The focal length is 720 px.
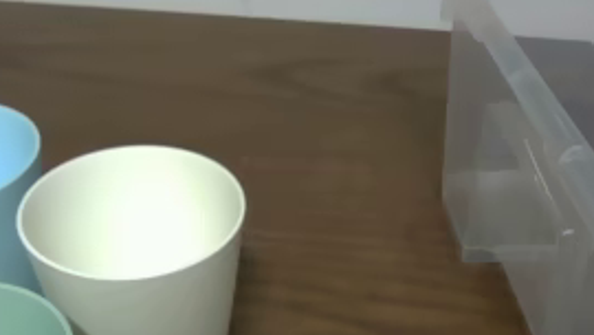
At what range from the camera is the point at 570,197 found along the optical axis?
0.659 feet

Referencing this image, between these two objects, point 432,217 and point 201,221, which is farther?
point 432,217

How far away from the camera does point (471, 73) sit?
315 mm

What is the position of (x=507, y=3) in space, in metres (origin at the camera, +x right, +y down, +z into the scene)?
(0.105, -0.082, 0.348)

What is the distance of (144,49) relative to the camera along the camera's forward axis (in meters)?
0.56

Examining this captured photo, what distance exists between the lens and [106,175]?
0.947 ft

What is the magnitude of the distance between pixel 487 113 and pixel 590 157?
0.11 meters

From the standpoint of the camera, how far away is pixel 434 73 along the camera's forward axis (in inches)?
21.42

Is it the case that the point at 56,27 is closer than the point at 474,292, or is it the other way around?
the point at 474,292

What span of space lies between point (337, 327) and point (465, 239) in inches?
3.40

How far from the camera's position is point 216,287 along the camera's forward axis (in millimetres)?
262

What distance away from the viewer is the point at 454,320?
332mm

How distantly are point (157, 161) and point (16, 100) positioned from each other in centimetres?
24.3

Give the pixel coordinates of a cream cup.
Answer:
(133, 272)

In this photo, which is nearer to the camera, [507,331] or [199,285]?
[199,285]

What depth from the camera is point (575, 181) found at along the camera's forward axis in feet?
0.66

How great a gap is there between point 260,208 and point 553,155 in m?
0.21

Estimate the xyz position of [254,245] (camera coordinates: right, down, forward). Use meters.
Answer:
(-0.021, 0.041, 0.376)
